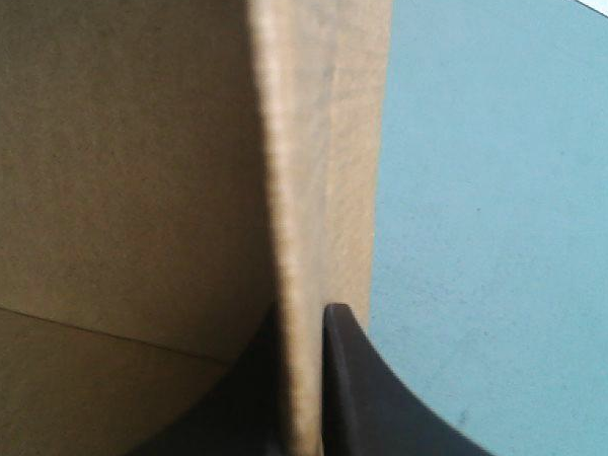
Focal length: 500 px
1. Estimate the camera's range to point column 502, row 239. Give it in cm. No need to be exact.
roughly 38 centimetres
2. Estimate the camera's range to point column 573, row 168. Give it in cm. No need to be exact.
roughly 40 centimetres
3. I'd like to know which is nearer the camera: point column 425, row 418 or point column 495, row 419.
point column 425, row 418
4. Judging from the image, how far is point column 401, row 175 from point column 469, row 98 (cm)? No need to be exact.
roughly 9 centimetres
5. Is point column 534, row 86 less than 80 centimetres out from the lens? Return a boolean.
true
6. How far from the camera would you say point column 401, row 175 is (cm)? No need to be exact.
roughly 38 centimetres
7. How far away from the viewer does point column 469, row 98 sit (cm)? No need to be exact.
roughly 40 centimetres
